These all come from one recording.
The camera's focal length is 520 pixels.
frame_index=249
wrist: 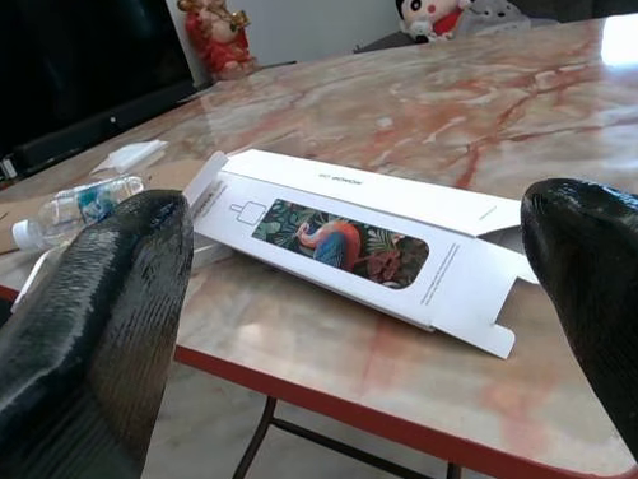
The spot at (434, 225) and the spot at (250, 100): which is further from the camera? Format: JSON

{"estimate": "spot at (250, 100)"}

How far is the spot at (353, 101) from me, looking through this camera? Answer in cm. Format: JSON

{"estimate_cm": 74.1}

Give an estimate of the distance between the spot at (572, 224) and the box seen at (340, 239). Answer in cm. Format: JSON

{"estimate_cm": 24.5}

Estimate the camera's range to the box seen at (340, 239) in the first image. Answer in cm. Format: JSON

{"estimate_cm": 32.8}

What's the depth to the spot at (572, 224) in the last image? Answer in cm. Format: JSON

{"estimate_cm": 8.5}

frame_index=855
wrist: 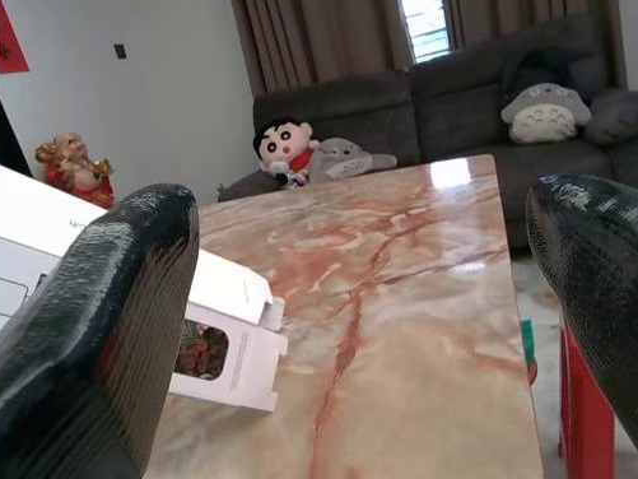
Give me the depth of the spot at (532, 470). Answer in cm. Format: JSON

{"estimate_cm": 28.5}

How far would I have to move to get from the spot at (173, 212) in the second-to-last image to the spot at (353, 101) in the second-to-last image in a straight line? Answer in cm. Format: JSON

{"estimate_cm": 68.6}

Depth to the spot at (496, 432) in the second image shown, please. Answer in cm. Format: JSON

{"estimate_cm": 31.8}

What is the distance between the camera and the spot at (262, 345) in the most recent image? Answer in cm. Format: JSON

{"estimate_cm": 38.7}

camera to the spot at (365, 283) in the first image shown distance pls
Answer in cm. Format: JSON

{"estimate_cm": 30.0}

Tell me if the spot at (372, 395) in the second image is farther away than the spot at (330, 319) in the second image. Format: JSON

{"estimate": false}

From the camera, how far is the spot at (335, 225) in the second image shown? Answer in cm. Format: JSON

{"estimate_cm": 79.0}

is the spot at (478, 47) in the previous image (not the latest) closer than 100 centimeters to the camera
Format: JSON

{"estimate": true}

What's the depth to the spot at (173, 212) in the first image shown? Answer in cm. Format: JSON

{"estimate_cm": 8.8}

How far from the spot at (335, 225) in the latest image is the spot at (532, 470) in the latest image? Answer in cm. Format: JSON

{"estimate_cm": 53.4}

